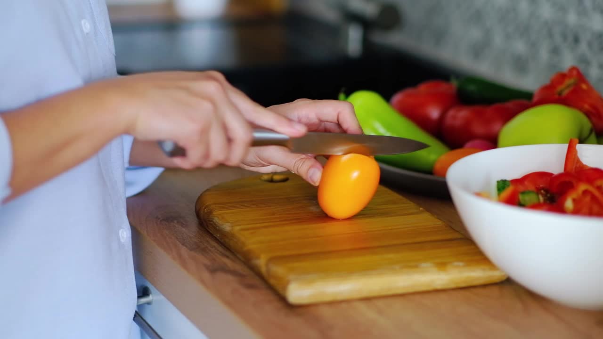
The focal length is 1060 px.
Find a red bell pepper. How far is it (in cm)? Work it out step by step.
Position in the image: (478, 121)
Edges: (441, 133), (531, 104)
Span in the image = sqrt((531 - 441)^2 + (133 - 104)^2) = 95 px
Actual span ≈ 9.6 cm
Depth = focal length * actual span / span in the image = 1060 * 9.6 / 95 = 107.1 cm
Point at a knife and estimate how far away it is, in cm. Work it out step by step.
Position in the image: (323, 144)
Edges: (158, 142), (428, 146)
Span in the image = sqrt((428 - 158)^2 + (146 - 142)^2) = 270 px
Actual span ≈ 21.8 cm
Depth = focal length * actual span / span in the image = 1060 * 21.8 / 270 = 85.6 cm
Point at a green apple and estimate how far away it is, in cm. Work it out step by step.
Position in the image: (546, 126)
Edges: (501, 130), (591, 123)
Span in the image = sqrt((591 - 501)^2 + (130 - 123)^2) = 90 px
Actual span ≈ 8.4 cm
Depth = focal length * actual span / span in the image = 1060 * 8.4 / 90 = 98.9 cm
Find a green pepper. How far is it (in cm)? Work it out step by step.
Position in the image: (395, 126)
Edges: (351, 94), (432, 164)
Span in the image = sqrt((432 - 351)^2 + (164 - 94)^2) = 107 px
Actual span ≈ 10.8 cm
Depth = focal length * actual span / span in the image = 1060 * 10.8 / 107 = 107.0 cm
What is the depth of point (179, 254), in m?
0.85
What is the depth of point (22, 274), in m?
0.81
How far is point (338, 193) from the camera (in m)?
0.87
